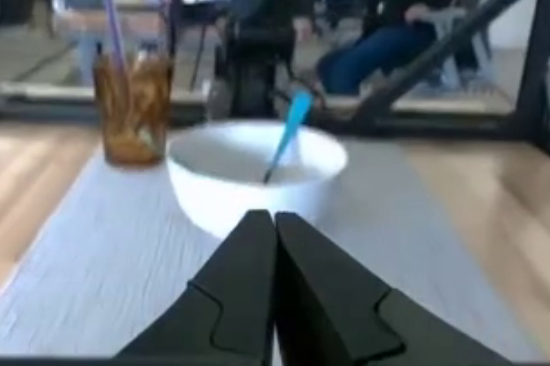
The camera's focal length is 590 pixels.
the amber cup @ (134,92) span across ... 3.0 inches.
the amber cup @ (134,92) longest visible dimension ... 4.8 inches.
distance the light blue utensil @ (302,100) to the amber cup @ (134,92) ... 7.3 inches.
